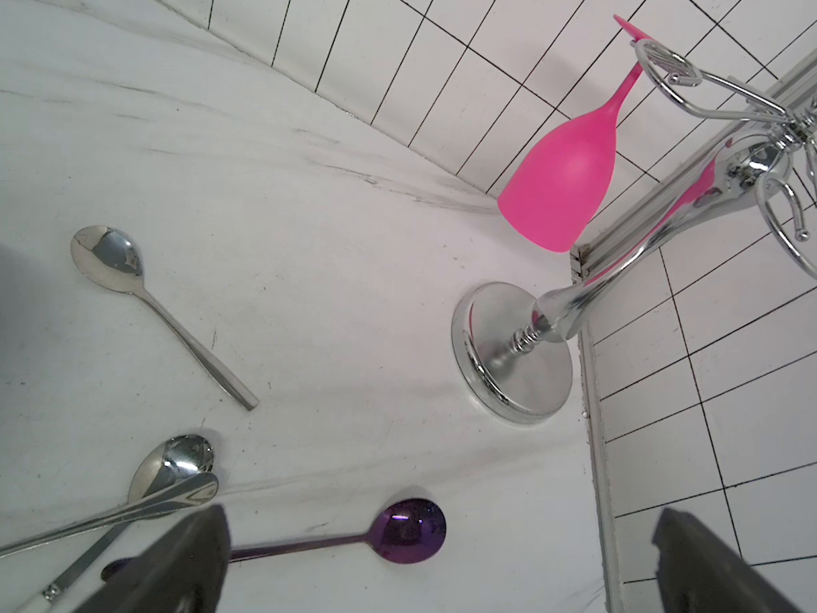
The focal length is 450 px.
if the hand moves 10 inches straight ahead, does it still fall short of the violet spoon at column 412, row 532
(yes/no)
No.

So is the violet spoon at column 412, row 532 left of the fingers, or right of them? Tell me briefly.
The answer is left.

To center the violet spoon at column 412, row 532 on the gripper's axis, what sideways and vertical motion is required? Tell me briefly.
You'd move 0.9 inches left and 8.1 inches down.

